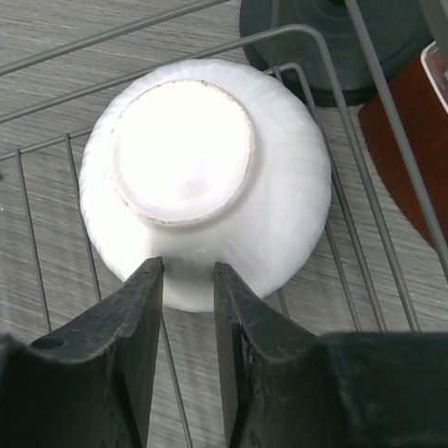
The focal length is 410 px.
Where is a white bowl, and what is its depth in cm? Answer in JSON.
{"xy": [206, 173], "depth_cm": 14.1}
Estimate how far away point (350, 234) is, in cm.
20.5
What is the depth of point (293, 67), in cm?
21.8
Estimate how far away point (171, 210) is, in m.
0.141
